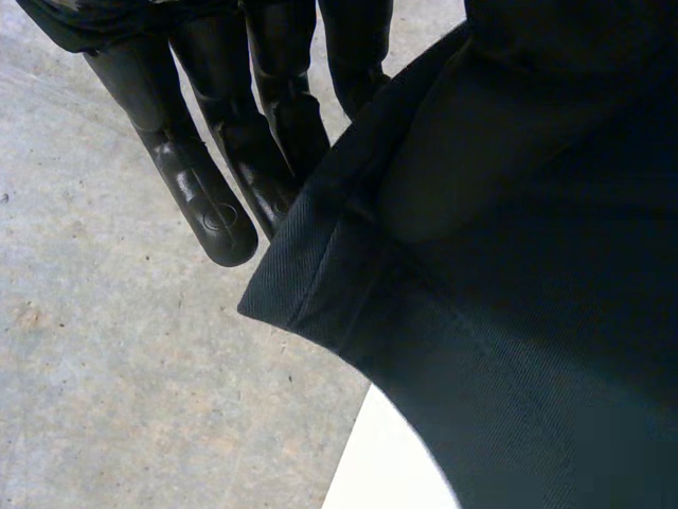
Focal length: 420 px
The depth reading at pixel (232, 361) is 512mm.
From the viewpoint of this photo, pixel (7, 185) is 477mm away.
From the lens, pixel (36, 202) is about 481mm away.
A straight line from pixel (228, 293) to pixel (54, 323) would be 201mm long.
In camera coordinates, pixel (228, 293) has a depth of 513mm.
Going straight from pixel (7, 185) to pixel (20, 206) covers 28mm.
